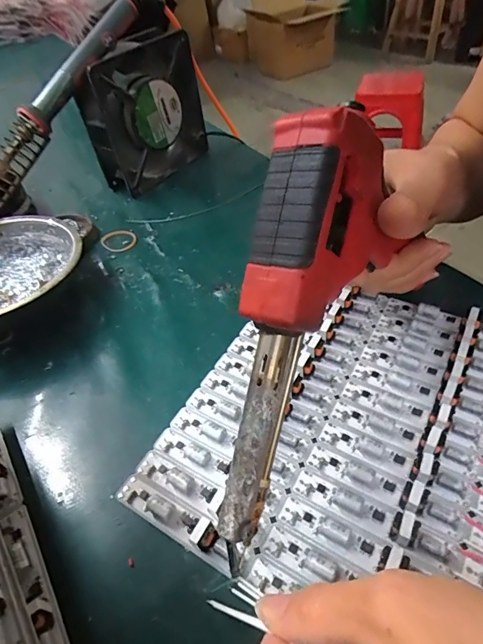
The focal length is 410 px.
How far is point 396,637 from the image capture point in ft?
0.37

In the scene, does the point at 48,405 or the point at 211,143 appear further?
the point at 211,143

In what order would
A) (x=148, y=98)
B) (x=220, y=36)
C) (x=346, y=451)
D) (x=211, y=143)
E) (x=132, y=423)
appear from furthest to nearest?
(x=220, y=36) → (x=211, y=143) → (x=148, y=98) → (x=132, y=423) → (x=346, y=451)

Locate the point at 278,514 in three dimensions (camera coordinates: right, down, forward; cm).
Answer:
(1.7, 9.1, 19.4)

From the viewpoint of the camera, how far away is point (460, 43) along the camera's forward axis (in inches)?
86.70

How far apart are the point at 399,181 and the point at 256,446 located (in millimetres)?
138

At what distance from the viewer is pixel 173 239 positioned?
1.186 ft

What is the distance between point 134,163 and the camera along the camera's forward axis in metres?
0.41

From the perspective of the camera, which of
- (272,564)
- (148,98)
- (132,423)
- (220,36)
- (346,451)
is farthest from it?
(220,36)

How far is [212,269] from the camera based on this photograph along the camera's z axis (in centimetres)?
32.3

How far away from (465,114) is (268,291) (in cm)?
32.0

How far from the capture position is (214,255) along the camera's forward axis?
13.27 inches

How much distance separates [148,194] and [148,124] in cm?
6.5

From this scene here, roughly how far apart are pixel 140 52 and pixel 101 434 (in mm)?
332

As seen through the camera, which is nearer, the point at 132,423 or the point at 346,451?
the point at 346,451

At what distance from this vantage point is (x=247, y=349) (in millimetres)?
263

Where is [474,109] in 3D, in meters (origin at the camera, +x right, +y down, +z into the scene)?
(0.198, -0.181, 0.349)

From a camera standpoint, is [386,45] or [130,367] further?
[386,45]

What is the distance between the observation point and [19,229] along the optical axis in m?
0.35

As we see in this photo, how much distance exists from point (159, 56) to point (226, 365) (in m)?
0.31

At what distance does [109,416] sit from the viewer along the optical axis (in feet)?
0.80

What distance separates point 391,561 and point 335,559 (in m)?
0.03

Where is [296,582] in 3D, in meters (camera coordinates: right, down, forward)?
(0.023, 0.110, 0.173)
